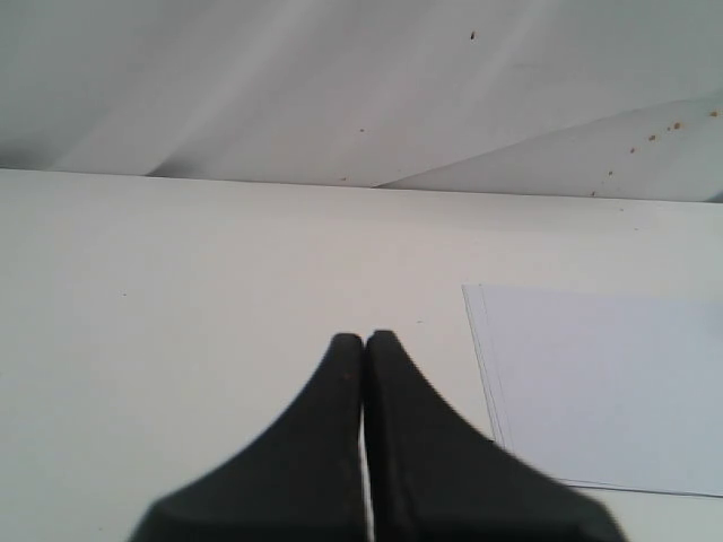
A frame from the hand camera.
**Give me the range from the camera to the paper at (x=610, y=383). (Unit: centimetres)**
Approx. 40 centimetres

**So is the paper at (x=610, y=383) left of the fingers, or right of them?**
Right

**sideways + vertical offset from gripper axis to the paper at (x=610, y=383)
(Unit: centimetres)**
18 centimetres right and 16 centimetres down

